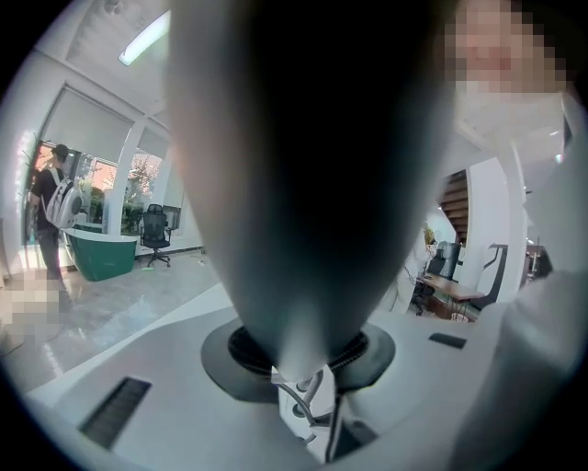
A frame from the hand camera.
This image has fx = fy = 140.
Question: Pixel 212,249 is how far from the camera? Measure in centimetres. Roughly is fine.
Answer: 5

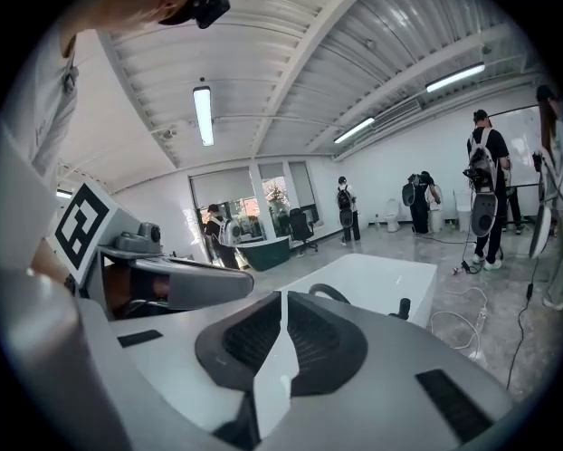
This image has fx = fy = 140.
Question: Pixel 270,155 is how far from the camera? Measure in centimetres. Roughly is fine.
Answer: 342

